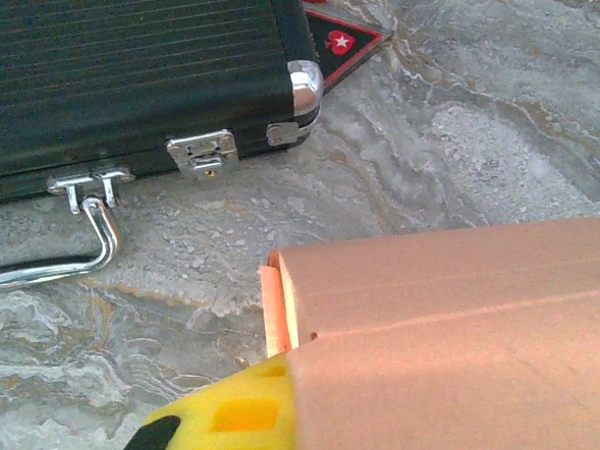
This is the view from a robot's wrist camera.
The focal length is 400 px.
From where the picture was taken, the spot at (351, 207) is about 20.9 cm away.
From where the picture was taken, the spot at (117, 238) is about 18.1 cm away.
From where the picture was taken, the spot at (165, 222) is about 20.0 cm away.
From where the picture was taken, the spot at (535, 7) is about 24.4 cm away.
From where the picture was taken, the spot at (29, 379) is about 18.0 cm away.
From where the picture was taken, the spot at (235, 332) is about 19.2 cm away.
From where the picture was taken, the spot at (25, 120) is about 13.9 cm away.
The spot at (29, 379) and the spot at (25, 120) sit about 11.8 cm from each other.
